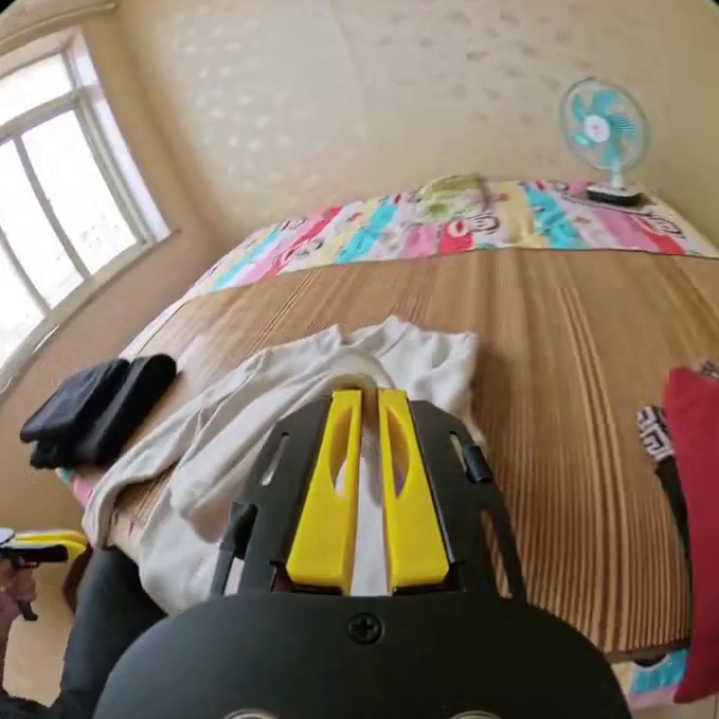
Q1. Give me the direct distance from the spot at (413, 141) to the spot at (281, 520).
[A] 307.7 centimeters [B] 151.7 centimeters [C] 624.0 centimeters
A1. [B]

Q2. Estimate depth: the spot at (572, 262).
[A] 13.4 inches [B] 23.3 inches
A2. [B]

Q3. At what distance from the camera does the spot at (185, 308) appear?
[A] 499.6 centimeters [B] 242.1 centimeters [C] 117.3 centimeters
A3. [C]

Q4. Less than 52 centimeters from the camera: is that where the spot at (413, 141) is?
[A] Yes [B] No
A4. [B]

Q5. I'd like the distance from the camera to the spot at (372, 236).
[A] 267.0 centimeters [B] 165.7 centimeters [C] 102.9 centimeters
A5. [C]

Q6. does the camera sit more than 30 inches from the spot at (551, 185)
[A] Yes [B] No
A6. [A]

